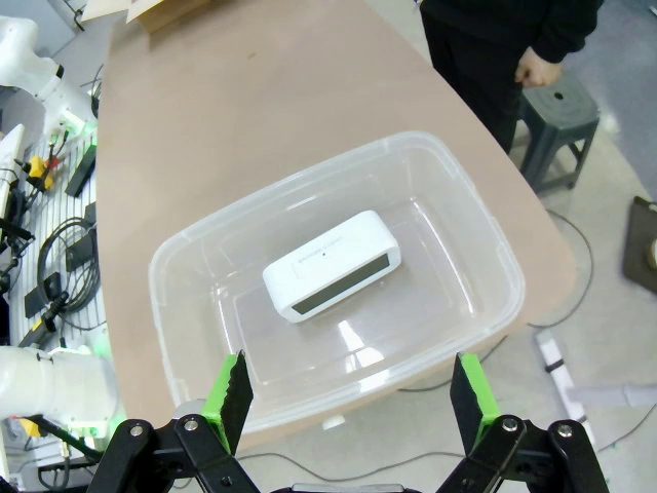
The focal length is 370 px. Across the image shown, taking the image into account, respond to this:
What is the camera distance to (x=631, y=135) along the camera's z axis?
4.303ft

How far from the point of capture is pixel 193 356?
36.8 cm

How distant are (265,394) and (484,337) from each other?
0.806ft

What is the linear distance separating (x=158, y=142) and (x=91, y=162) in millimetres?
408

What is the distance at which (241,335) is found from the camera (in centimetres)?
42.3

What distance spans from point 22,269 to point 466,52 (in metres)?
1.19

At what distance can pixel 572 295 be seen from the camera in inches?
45.75

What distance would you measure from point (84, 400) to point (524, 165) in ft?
4.71

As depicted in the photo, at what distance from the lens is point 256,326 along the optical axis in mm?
423

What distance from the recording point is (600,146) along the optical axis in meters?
1.33

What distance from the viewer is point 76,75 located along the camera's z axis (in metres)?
2.47

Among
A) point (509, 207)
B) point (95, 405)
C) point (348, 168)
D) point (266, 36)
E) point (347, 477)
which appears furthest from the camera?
point (347, 477)

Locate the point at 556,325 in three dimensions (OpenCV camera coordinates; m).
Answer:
(0.810, 0.252, 1.144)

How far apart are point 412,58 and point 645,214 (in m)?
1.37

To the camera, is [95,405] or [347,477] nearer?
[95,405]

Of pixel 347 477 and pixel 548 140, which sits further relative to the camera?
pixel 347 477

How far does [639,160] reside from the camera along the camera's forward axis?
1262 millimetres

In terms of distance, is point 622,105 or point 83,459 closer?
point 83,459

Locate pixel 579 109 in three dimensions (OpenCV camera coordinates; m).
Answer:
(0.814, -0.472, 0.958)

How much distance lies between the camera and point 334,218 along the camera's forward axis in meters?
0.43

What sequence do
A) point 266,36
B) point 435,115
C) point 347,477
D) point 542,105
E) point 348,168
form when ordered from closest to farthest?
point 348,168
point 435,115
point 266,36
point 542,105
point 347,477

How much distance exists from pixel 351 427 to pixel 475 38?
3.875 feet

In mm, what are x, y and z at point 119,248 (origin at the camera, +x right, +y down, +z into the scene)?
(-324, -10, 514)
